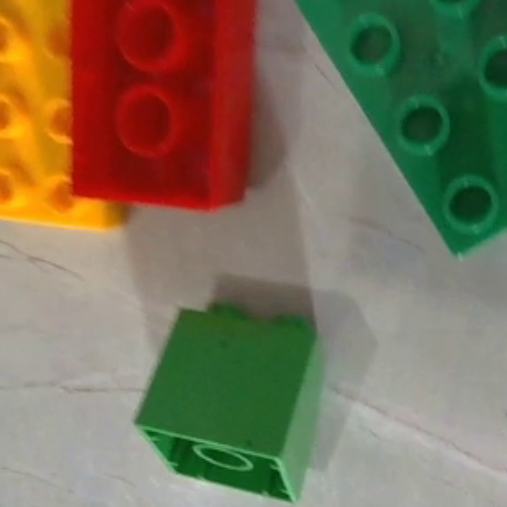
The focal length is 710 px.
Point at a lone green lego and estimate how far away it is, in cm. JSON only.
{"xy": [230, 402], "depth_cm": 14.2}
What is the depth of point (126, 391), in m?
0.179
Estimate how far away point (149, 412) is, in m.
0.143
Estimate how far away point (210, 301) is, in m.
0.166
